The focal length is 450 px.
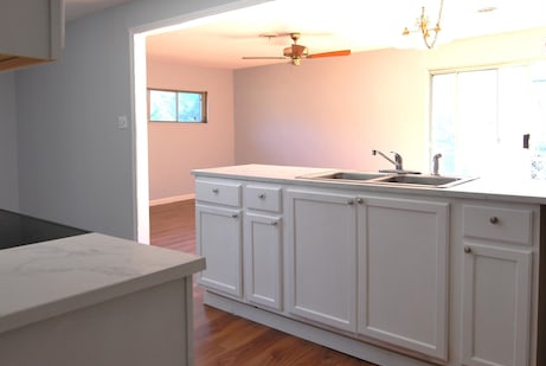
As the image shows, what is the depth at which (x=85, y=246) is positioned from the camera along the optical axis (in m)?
1.07

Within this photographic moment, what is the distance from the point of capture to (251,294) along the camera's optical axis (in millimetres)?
2662

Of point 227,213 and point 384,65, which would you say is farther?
point 384,65

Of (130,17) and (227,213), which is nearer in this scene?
(227,213)

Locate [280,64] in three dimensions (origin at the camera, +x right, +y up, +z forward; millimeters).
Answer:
(118, 2067, 7797)

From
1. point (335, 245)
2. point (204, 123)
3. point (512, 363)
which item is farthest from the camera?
point (204, 123)

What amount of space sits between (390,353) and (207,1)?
249 centimetres

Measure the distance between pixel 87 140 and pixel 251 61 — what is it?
3876 mm

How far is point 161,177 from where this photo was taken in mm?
7265

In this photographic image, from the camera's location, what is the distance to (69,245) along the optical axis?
1.08 meters

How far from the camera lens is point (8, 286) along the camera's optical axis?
2.59ft

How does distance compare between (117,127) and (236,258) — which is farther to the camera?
(117,127)

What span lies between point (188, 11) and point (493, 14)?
3220mm

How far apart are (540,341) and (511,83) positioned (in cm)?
485

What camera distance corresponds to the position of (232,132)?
8.65m

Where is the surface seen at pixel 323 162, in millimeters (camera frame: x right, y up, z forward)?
(835, 343, 7597)

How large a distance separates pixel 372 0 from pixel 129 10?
6.85 ft

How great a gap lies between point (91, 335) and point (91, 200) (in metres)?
3.49

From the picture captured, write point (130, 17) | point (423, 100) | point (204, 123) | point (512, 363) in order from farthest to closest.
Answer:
point (204, 123), point (423, 100), point (130, 17), point (512, 363)

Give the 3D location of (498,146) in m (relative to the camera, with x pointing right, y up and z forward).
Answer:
(2.91, 0.49, 6.12)

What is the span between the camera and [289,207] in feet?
8.05

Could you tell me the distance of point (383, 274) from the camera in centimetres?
217

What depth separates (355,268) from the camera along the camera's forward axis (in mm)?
2248
